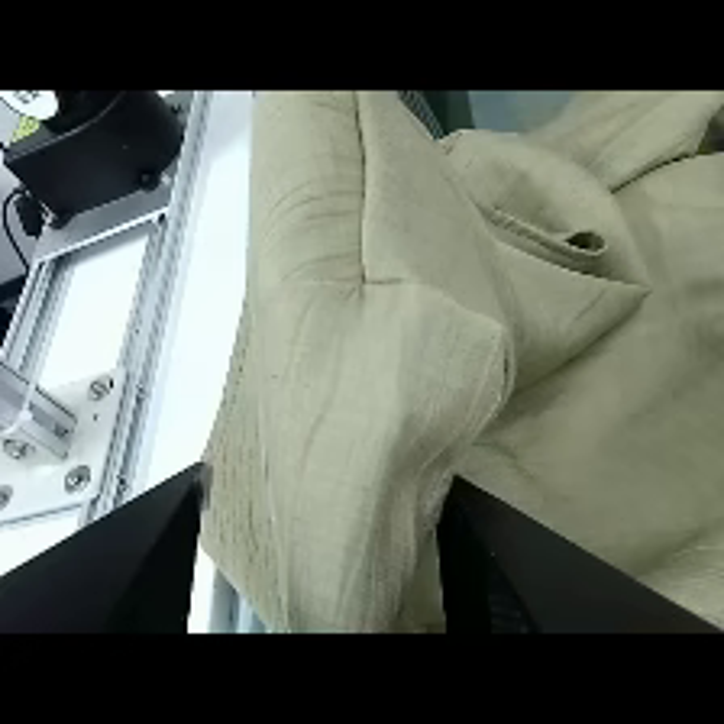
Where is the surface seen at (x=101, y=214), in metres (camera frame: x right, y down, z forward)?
(-0.195, -0.172, 0.684)

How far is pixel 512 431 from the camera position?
14.39 inches

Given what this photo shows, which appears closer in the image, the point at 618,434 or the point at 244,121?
the point at 618,434

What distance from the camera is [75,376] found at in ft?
1.91

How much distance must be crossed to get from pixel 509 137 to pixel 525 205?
0.171ft

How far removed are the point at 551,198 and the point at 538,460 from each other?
0.14 meters

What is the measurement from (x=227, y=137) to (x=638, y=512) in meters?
0.51

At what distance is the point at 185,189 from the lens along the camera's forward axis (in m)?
0.67

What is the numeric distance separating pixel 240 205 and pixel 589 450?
373 millimetres

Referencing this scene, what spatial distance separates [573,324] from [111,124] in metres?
0.45

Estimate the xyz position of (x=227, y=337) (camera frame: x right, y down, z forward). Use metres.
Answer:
(-0.061, -0.045, 0.522)

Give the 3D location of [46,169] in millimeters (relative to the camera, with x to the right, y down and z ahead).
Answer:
(-237, -206, 661)

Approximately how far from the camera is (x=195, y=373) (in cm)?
51.7

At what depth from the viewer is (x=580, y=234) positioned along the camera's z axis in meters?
0.38

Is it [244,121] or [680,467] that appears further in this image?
[244,121]

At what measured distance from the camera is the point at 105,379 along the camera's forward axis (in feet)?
1.76

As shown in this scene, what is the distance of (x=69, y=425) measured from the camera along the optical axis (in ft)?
1.72

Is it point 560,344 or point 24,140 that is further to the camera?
point 24,140

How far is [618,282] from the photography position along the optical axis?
365 mm

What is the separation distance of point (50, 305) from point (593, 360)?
1.588 ft

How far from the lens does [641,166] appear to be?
41.1 cm
